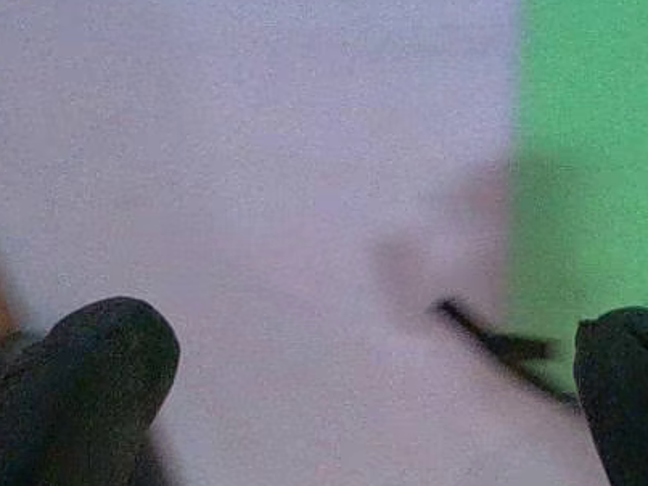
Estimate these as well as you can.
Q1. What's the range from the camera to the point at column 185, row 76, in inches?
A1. 14.7

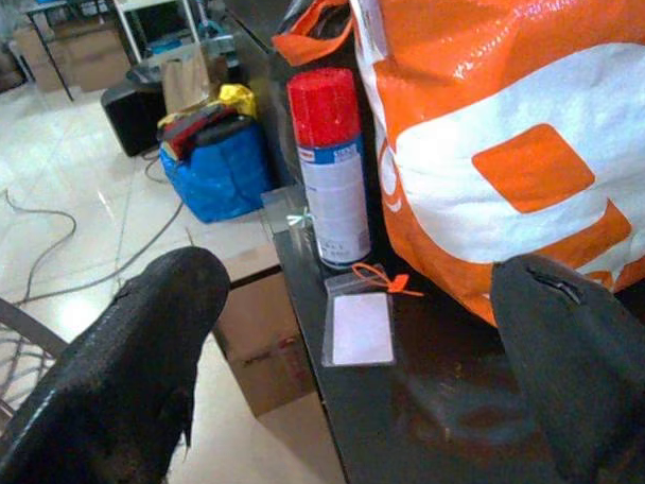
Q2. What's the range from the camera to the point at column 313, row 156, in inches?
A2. 14.8

